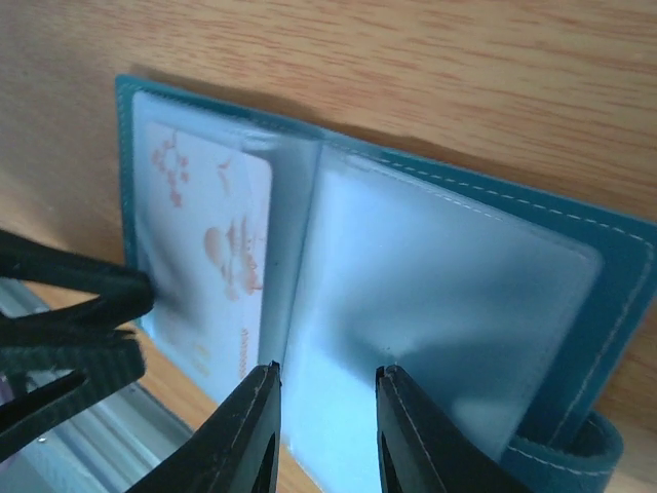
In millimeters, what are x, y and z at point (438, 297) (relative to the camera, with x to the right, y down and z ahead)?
(25, 12, 88)

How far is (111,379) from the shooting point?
11.7cm

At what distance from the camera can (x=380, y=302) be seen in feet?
0.32

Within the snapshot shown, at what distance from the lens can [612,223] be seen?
74mm

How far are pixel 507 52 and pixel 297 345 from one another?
0.09 metres

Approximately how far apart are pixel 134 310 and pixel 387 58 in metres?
0.12

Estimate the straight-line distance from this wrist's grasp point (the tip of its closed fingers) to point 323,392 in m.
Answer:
0.02

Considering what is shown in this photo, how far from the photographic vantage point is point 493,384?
3.29 inches

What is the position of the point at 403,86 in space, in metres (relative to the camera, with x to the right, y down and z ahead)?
(0.017, -0.035, 0.090)

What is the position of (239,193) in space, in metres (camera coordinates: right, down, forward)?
(-0.022, -0.013, 0.105)

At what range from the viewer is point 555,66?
0.07 metres

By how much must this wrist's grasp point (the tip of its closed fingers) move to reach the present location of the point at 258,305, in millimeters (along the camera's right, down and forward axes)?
(-19, -17, 17)

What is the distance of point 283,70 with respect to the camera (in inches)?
4.14

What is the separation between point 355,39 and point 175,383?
0.16 metres

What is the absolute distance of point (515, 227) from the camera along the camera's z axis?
78 millimetres

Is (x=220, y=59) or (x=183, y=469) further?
(x=220, y=59)

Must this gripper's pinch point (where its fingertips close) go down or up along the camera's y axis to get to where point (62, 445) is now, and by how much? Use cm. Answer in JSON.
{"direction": "down", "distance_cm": 9.8}

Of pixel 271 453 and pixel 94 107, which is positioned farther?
pixel 94 107

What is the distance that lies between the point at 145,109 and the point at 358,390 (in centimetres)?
10.4

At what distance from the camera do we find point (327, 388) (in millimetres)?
111

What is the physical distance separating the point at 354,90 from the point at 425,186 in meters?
0.03

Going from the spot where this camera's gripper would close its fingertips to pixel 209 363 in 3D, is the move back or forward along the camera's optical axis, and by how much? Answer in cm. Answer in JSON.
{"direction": "forward", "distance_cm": 3.9}

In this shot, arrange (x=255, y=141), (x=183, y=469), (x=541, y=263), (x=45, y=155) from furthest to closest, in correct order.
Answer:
1. (x=45, y=155)
2. (x=255, y=141)
3. (x=541, y=263)
4. (x=183, y=469)

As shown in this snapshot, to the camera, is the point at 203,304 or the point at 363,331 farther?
the point at 203,304

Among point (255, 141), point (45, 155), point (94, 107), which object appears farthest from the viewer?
point (45, 155)

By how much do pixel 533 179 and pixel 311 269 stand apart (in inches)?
2.23

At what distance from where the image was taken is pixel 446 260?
0.09 m
